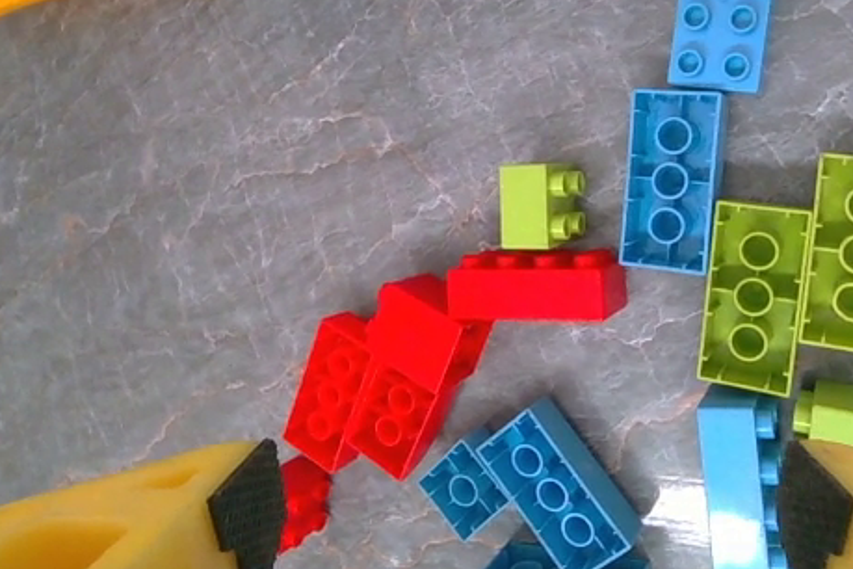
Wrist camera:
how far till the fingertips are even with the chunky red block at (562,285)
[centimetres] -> Something like 15.8 cm.
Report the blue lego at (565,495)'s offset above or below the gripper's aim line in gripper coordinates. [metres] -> Move 0.152 m down.
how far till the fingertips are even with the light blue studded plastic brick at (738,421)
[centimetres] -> Something like 11.8 cm.
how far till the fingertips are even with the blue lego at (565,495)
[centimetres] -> Something like 13.3 cm.
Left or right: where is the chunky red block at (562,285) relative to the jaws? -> Right, no doubt.
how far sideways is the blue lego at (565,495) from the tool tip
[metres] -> Best guess: 0.015 m right.
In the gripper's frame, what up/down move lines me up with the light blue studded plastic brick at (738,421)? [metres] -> The gripper should go 0.100 m down.
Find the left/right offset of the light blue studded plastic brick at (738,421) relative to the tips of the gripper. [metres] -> Just about 0.071 m right.
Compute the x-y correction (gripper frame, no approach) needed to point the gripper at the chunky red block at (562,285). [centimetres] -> Move 1.3 cm right and 7.2 cm down.
